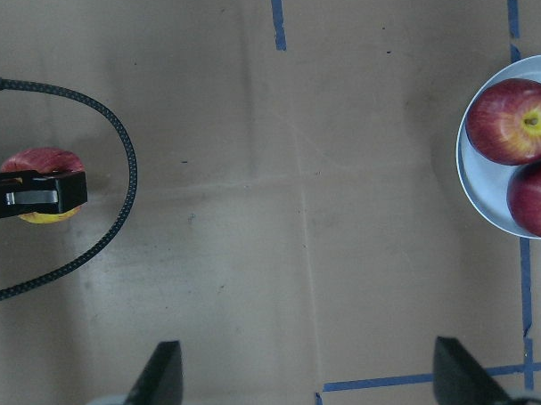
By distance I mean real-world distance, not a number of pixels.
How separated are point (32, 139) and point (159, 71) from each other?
15.4 cm

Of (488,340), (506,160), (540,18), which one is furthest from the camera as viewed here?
(488,340)

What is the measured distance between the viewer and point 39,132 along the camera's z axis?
0.44 meters

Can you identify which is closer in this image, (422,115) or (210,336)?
(422,115)

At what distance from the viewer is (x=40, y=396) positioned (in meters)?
0.47

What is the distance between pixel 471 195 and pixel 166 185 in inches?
12.43

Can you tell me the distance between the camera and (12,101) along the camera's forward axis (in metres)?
0.43

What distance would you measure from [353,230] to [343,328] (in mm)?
109

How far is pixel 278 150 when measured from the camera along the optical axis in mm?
431

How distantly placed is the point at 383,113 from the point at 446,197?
11.1 cm

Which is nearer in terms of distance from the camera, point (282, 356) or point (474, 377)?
point (474, 377)

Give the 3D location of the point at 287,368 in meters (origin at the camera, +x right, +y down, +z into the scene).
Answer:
(0.019, 0.185, 0.460)

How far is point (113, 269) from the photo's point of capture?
0.45 m

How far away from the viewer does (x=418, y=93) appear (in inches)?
16.45

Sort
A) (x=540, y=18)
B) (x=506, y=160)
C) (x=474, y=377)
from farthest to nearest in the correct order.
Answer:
(x=540, y=18) → (x=506, y=160) → (x=474, y=377)

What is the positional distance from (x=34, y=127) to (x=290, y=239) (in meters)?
0.30

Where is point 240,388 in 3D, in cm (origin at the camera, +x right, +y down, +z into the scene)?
(-3.4, 20.9, 46.5)

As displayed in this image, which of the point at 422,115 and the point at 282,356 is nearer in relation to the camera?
the point at 422,115

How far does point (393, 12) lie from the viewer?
1.342 ft

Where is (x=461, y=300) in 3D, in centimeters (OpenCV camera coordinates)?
(20.6, 10.6, 44.3)

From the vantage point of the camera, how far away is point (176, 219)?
44.4 cm

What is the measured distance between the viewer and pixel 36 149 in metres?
0.40

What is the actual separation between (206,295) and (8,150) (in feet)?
0.86
